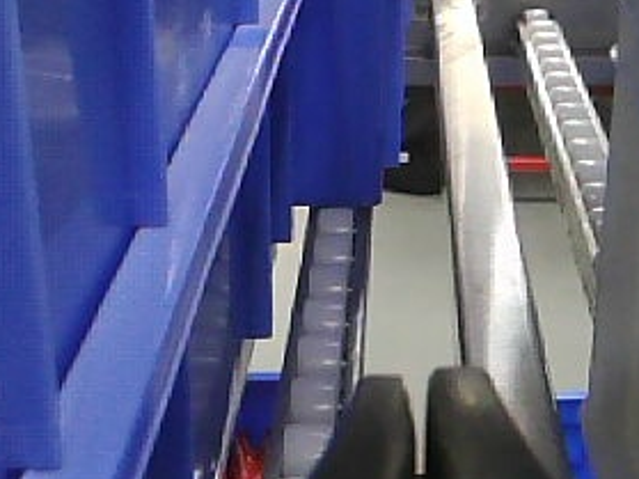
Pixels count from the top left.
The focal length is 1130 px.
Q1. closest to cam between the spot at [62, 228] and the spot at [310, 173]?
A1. the spot at [62, 228]

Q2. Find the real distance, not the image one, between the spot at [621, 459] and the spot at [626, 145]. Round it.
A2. 12 cm

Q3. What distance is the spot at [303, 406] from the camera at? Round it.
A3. 52 cm

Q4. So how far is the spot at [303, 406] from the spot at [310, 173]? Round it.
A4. 20 cm

